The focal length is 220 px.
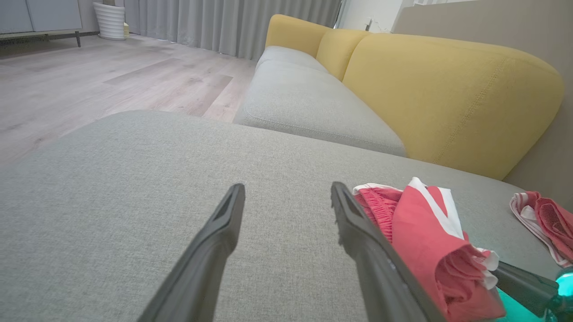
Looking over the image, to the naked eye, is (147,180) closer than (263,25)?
Yes

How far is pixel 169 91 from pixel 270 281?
5.669 feet

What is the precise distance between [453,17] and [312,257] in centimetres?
146.9

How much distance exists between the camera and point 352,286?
0.204 m

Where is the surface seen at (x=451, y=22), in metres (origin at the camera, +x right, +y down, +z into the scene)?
(0.847, -0.761, 1.069)

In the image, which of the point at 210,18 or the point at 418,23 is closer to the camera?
the point at 418,23

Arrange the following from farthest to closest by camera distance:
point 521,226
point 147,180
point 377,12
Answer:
point 377,12 → point 521,226 → point 147,180

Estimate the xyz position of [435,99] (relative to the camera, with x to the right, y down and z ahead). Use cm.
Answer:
(47.3, -22.5, 68.0)

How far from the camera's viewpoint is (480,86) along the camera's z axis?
0.560m

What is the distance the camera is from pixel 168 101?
54.71 inches

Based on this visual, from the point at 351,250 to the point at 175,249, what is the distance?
176 millimetres

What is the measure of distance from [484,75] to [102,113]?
155.7 centimetres

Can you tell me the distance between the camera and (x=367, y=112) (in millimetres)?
848

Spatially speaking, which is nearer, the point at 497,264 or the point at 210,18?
the point at 497,264

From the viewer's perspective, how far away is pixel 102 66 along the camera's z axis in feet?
5.513

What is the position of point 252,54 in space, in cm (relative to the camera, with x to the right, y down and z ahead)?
(-53.9, -184.3, 344.0)

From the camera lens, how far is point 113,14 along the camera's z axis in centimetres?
242.3

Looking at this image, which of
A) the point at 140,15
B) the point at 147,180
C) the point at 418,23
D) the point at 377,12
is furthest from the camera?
the point at 140,15

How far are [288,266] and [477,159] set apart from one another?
73.5 centimetres

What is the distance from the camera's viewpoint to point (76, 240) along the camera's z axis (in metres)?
0.183

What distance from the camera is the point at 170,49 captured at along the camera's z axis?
2.729m

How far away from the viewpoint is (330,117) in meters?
0.687

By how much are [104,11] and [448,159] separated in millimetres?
3588
